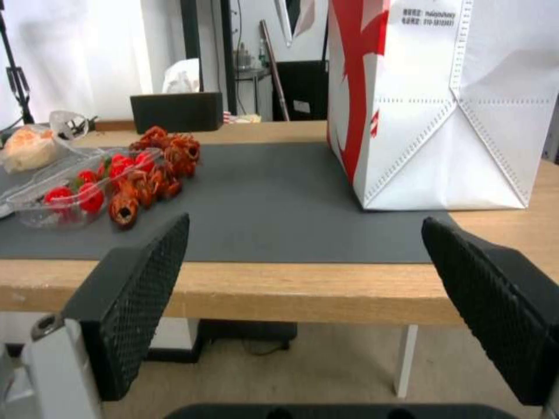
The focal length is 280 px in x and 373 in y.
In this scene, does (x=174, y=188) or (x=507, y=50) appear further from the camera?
(x=174, y=188)

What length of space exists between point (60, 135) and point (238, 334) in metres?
0.958

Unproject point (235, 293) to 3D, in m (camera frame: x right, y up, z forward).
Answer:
(-0.038, -0.054, 0.242)

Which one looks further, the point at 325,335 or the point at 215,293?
the point at 325,335

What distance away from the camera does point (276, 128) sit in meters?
0.772

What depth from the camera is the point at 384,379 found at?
3.711ft

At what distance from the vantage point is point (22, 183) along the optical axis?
1.567 feet

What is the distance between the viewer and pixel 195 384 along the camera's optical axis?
1.120 m

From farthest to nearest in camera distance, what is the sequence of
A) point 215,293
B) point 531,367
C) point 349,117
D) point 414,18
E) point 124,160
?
point 124,160, point 349,117, point 414,18, point 215,293, point 531,367

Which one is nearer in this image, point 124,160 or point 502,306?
point 502,306

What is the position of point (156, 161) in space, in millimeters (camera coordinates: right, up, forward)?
(-211, 61, 481)

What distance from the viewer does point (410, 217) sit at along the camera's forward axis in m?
0.329

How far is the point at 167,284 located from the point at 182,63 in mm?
796

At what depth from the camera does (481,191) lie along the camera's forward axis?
0.334m

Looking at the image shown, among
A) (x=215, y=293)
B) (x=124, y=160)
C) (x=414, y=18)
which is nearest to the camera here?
(x=215, y=293)

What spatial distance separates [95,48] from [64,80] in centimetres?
16.9

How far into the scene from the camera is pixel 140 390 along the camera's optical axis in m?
1.104

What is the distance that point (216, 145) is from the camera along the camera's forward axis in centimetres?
64.7

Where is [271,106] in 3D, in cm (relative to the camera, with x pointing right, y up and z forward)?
(-9.1, 79.7, 290.6)

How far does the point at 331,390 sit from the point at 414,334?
0.354m

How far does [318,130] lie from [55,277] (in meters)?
0.597

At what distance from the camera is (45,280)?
0.266 m

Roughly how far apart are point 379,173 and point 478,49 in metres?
0.137
